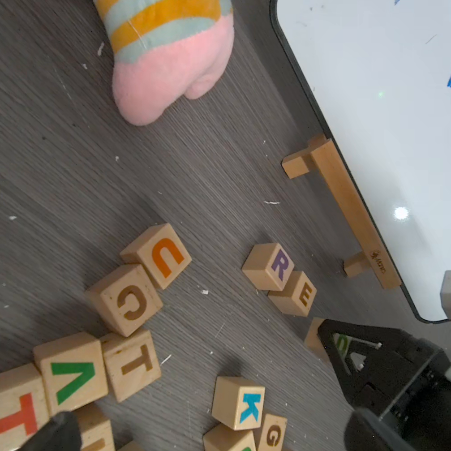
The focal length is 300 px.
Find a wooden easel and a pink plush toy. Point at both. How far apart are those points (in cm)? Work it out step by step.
Wooden easel: pixel (320, 157), depth ≈ 27.0 cm
Pink plush toy: pixel (170, 38), depth ≈ 15.8 cm
Difference across the image ≈ 12.4 cm
Depth difference = 27.0 - 15.8 = 11.2 cm
Straight-line distance = √(difference across the image² + depth difference²) = √(12.4² + 11.2²) = 16.7 cm
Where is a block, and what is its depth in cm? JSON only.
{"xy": [6, 405], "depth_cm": 13.6}
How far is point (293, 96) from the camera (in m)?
0.333
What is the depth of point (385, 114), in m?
0.260
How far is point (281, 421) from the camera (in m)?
0.250
